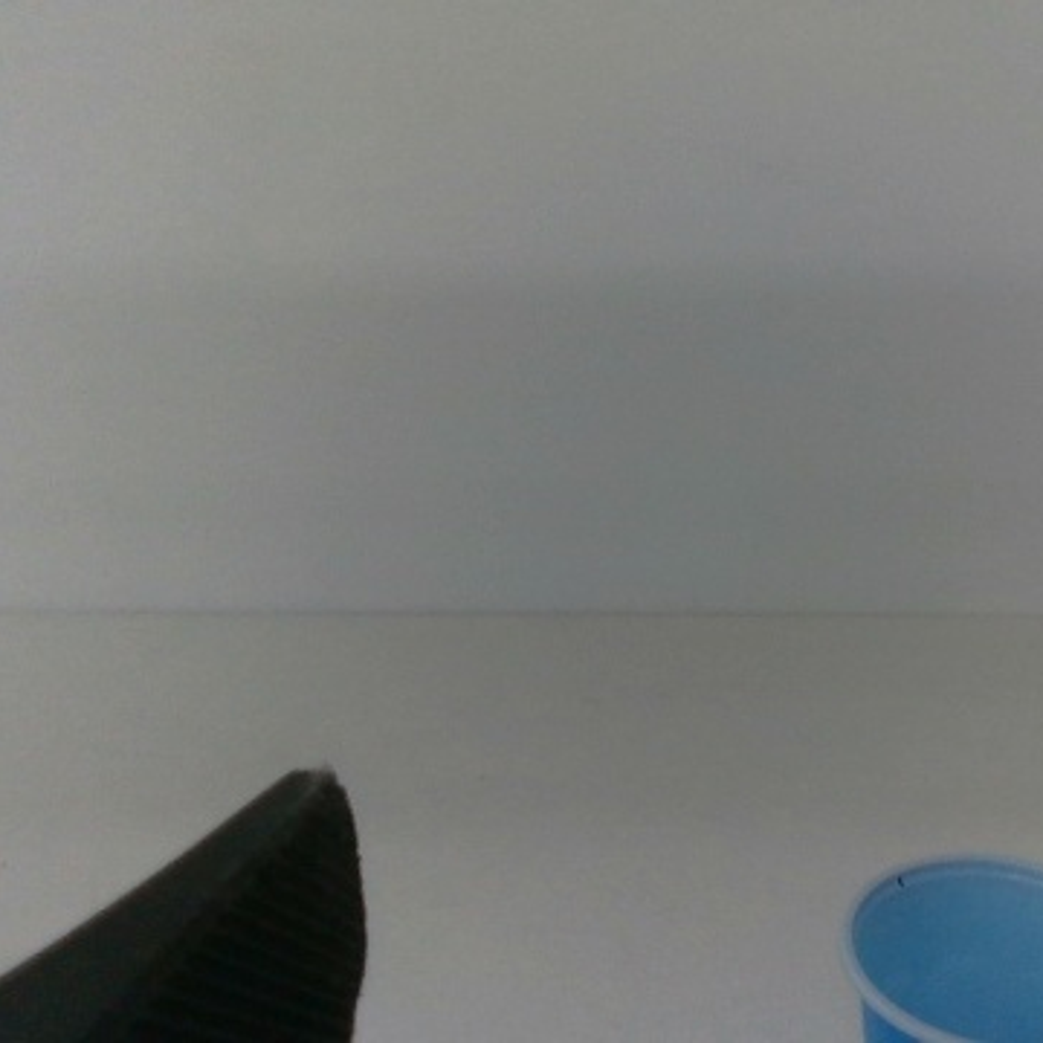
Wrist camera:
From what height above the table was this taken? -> 275 mm
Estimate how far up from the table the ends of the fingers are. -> 204 mm
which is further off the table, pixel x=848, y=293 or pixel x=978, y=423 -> Pixel x=848, y=293
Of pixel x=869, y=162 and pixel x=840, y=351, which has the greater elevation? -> Pixel x=869, y=162
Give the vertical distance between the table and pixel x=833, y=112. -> 246 mm
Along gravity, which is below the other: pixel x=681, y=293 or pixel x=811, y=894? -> Pixel x=811, y=894
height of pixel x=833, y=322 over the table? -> 153 mm
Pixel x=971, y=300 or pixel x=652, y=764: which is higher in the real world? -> Pixel x=971, y=300
